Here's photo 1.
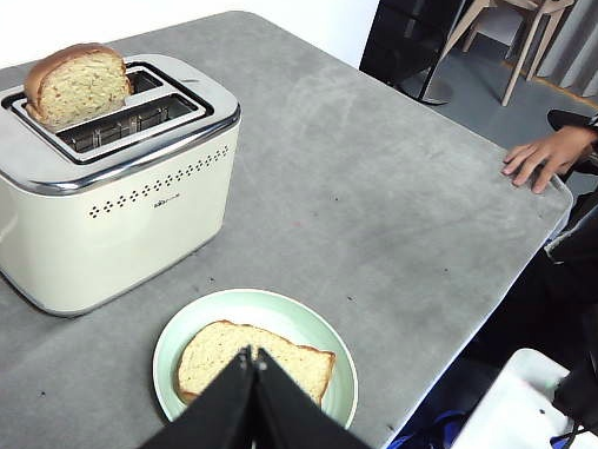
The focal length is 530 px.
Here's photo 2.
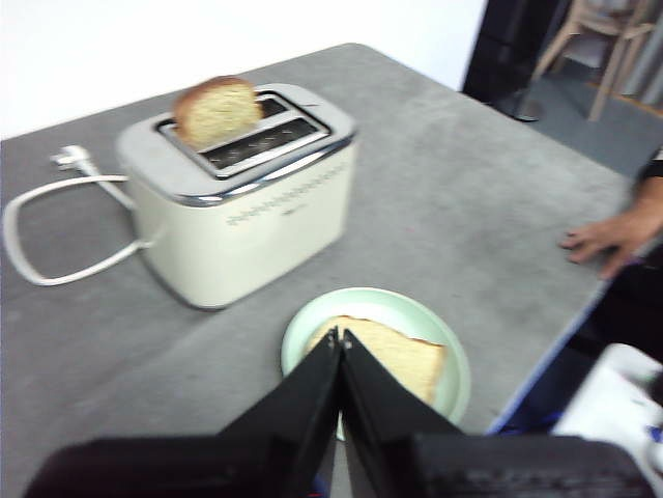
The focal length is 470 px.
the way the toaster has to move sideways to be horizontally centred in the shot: right.
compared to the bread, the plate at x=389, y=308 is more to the right in this shot.
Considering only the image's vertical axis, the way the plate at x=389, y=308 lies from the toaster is down.
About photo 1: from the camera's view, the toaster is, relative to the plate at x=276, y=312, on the left.
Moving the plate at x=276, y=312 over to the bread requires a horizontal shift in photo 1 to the left.
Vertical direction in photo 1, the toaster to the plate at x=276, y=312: down.
